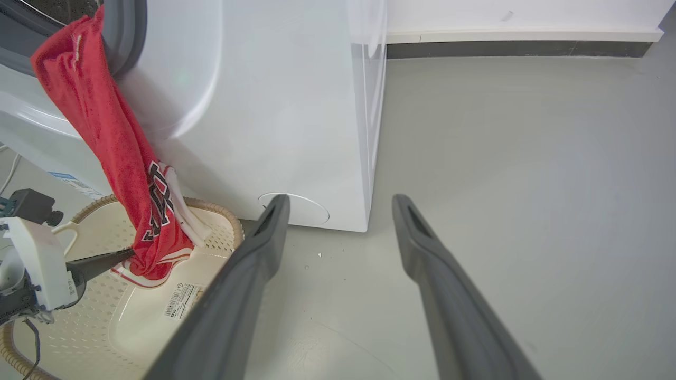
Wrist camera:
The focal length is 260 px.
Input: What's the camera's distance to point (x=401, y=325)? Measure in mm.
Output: ~380 mm
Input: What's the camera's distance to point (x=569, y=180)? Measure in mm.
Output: ~471 mm
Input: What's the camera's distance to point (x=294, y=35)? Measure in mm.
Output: ~180 mm
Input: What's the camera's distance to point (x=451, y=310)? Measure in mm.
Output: ~63 mm
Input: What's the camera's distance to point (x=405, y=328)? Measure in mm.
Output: ~377 mm
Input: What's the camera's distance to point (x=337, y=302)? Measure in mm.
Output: ~411 mm
